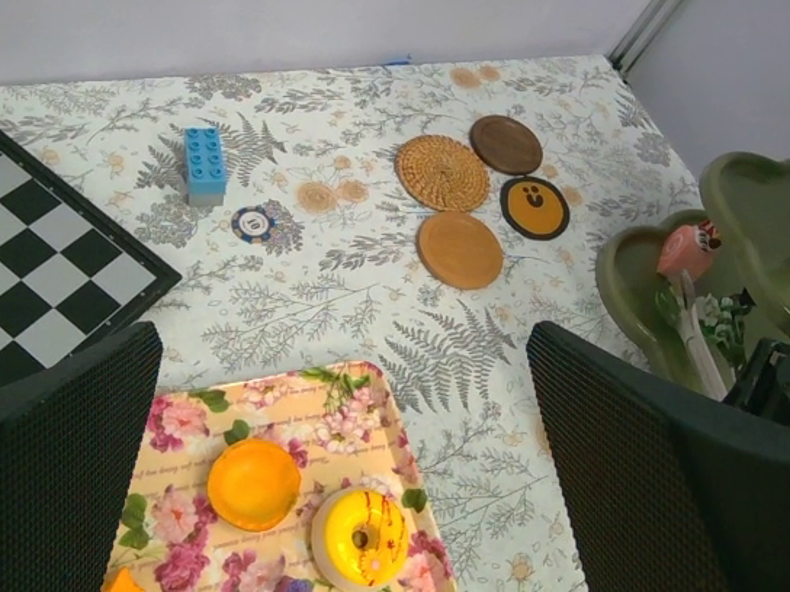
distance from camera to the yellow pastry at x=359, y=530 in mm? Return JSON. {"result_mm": 437}
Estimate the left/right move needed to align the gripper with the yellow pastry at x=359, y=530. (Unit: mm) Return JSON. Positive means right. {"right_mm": 5}
